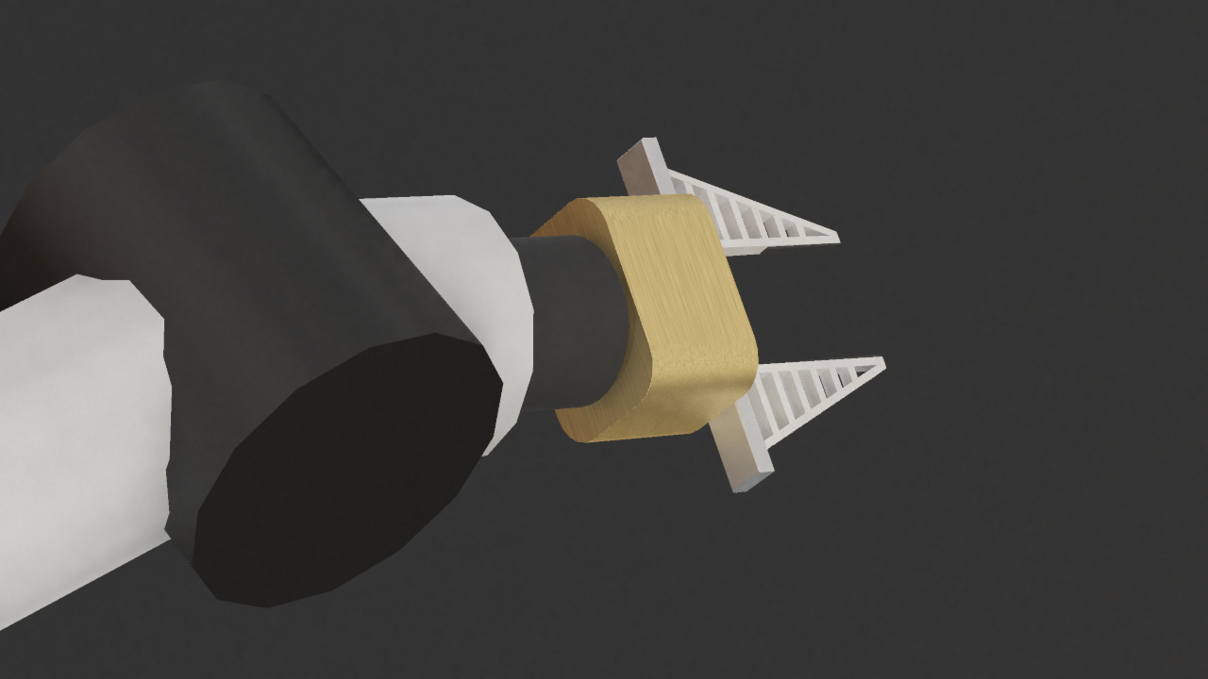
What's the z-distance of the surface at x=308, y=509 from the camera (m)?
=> 1.11
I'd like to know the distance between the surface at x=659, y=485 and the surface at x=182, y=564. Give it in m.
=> 0.26
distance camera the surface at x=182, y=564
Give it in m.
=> 2.25
